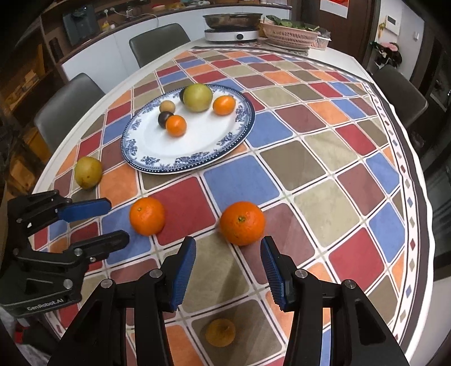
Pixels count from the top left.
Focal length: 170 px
Suppose a toy car drives from the blue-and-white plate seen at (148, 146) straight to the photo's right side. Does it have to cross the middle of the photo?
yes

To tow the blue-and-white plate seen at (148, 146) toward the nearer side edge of the picture, do you pull it right?
no

